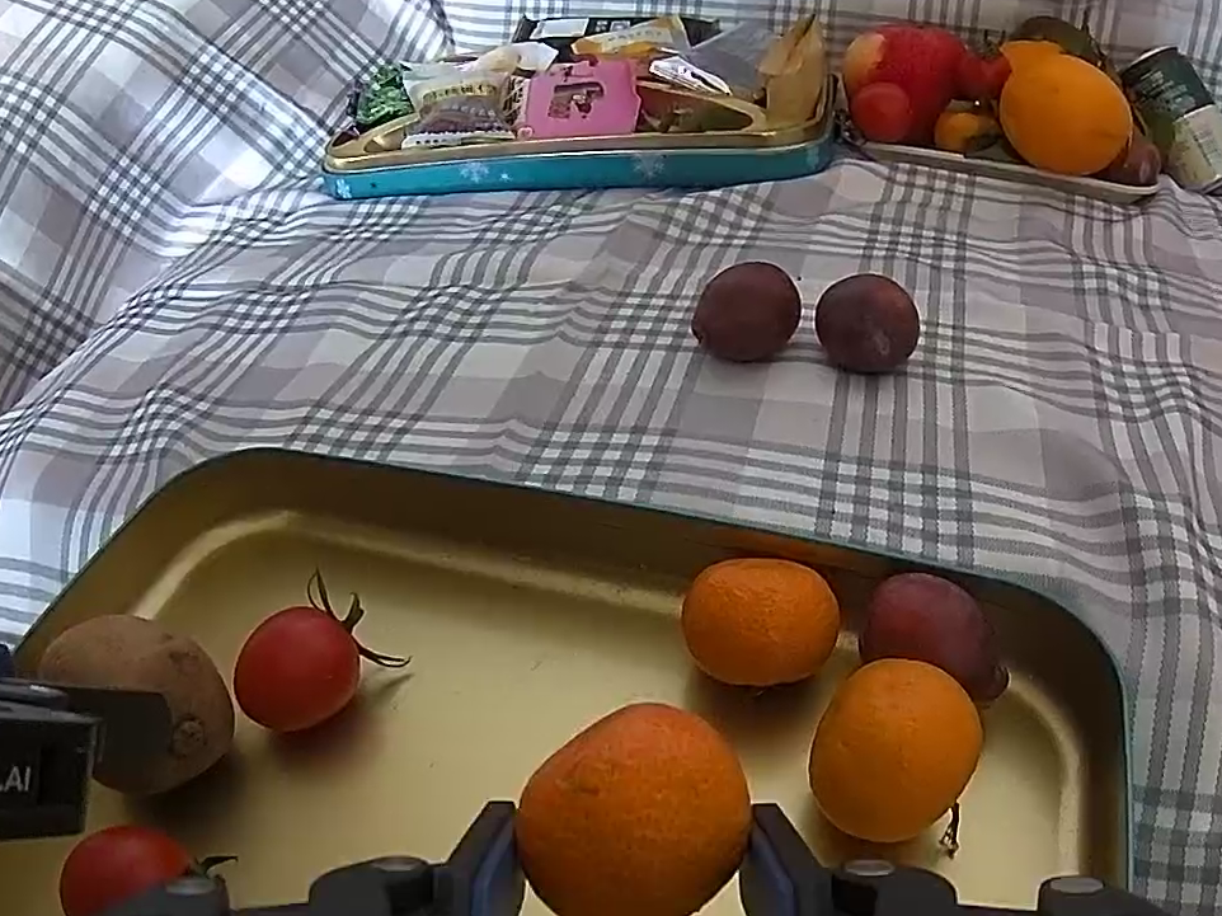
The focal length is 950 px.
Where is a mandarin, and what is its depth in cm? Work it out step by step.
Location: (634, 822)
Opposite edges: (536, 893), (734, 753)
Apparent span = sqrt((734 - 536)^2 + (893 - 753)^2) = 242 px
True span ≈ 3.4 cm
Depth = focal length * true span / apparent span = 950 * 3.4 / 242 = 13.3 cm
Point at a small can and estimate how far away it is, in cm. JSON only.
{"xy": [1184, 104], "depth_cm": 45.5}
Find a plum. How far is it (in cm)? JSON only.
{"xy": [933, 626], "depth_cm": 23.8}
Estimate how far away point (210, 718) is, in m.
0.238
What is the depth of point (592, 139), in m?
0.468
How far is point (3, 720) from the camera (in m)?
0.119
